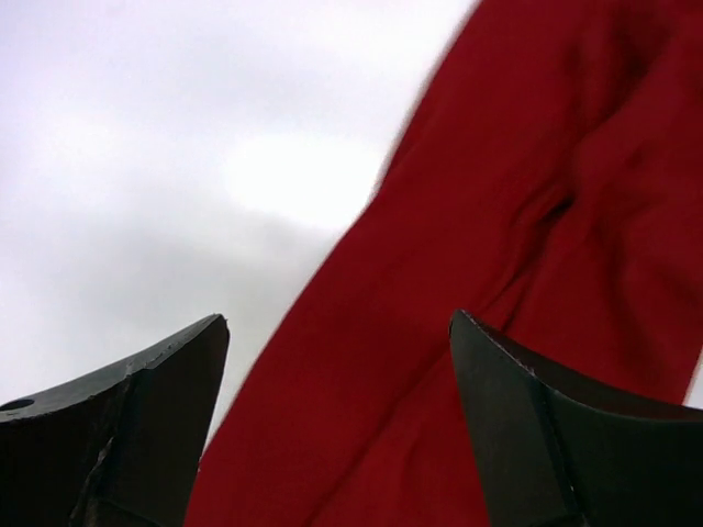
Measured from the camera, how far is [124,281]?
325 millimetres

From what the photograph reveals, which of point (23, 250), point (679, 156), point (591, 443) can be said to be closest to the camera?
point (591, 443)

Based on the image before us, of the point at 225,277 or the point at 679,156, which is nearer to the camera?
the point at 679,156

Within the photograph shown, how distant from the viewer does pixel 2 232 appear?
1.142ft

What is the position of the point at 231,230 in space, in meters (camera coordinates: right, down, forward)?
(-0.086, -0.026, 0.304)

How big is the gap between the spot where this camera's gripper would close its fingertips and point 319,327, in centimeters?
14.3

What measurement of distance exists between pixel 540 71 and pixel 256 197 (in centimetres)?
19.5

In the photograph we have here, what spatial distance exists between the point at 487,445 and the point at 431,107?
216 mm

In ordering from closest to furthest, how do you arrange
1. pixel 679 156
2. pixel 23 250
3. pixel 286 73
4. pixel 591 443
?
pixel 591 443, pixel 679 156, pixel 286 73, pixel 23 250

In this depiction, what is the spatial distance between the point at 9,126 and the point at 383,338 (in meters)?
0.339

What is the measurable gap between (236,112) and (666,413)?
29.8 cm

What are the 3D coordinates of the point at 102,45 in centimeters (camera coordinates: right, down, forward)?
(-18.8, -16.5, 32.1)

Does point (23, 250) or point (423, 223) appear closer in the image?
point (423, 223)

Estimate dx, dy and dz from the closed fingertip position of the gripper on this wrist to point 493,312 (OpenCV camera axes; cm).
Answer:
(9.0, 0.8, 11.2)

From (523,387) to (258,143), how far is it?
25.8cm

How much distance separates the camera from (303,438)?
0.288m

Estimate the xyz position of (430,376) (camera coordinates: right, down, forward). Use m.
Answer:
(0.047, 0.068, 0.270)

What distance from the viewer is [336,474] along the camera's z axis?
283mm

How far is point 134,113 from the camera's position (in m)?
0.317

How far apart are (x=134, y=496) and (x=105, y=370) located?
1.07 inches

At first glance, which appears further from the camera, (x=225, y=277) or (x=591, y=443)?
(x=225, y=277)

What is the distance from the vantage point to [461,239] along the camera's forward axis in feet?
0.876

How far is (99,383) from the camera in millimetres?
87

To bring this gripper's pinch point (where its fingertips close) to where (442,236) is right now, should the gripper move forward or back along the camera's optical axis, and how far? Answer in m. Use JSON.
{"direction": "forward", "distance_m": 0.120}

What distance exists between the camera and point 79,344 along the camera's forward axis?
33.5 centimetres

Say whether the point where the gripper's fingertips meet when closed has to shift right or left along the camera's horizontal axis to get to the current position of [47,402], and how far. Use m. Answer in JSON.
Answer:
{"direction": "left", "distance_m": 0.049}

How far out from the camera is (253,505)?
294mm
